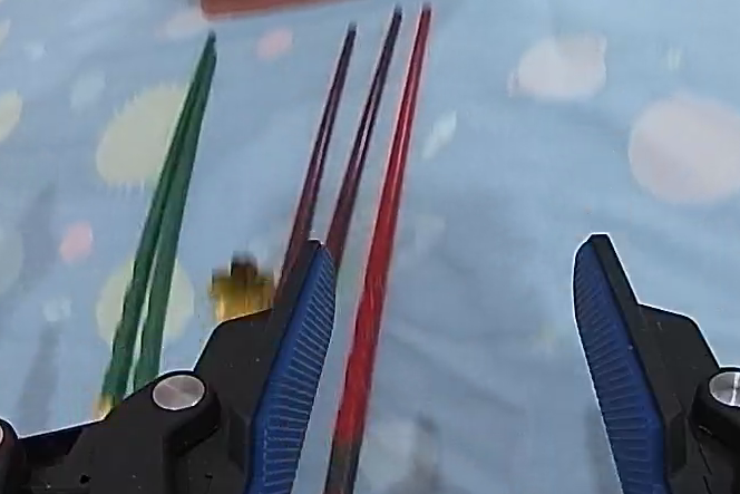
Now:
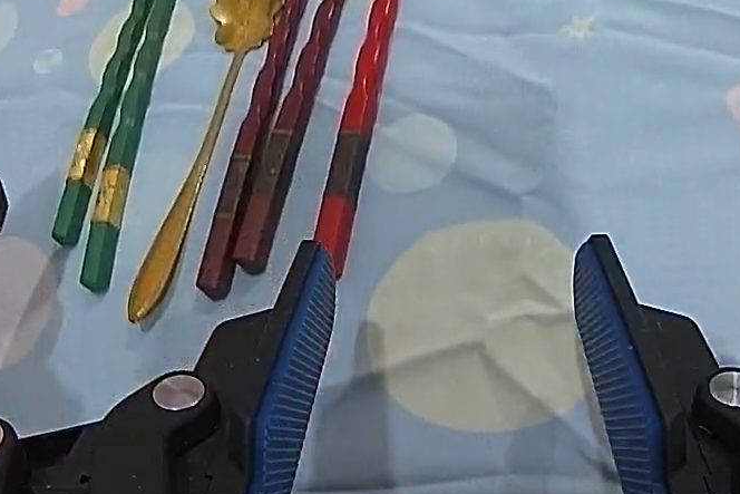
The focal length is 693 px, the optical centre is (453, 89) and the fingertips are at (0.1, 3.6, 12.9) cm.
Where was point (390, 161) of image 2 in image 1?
[379, 464]
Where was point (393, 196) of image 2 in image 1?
out of view
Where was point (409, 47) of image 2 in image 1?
[394, 352]
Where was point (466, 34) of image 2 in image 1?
[446, 339]
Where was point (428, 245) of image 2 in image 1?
out of view
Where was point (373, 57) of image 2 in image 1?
[361, 360]
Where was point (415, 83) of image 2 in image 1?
[400, 389]
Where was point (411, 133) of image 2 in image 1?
[398, 439]
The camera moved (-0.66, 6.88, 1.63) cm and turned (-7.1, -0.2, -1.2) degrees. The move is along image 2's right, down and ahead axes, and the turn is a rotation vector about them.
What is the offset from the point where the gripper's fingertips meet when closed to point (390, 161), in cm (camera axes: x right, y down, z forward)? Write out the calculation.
Match in image 1: (379, 464)
Lens distortion: too large to triangulate
Depth ≈ 18.0 cm
Right of the camera = (x - centre x) * depth / focal length = (390 - 453) * 18.0 / 693 = -1.6 cm
Down from the camera = (y - centre y) * depth / focal length = (161 - 89) * 18.0 / 693 = 1.9 cm
Offset = (right, down, depth) - fingertips = (-1.6, 1.9, 18.0) - (0.1, 3.6, 12.9) = (-1.7, -1.7, 5.1) cm
Between the fingers? no
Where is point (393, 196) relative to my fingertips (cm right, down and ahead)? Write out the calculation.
Match in image 1: out of view, so can't triangulate
Depth ≈ 17.3 cm
Right of the camera = (x - centre x) * depth / focal length = (393 - 453) * 17.3 / 693 = -1.5 cm
Down from the camera = (y - centre y) * depth / focal length = (196 - 89) * 17.3 / 693 = 2.7 cm
Offset = (right, down, depth) - fingertips = (-1.5, 2.7, 17.3) - (0.1, 3.6, 12.9) = (-1.6, -0.9, 4.4) cm
Between the fingers? no
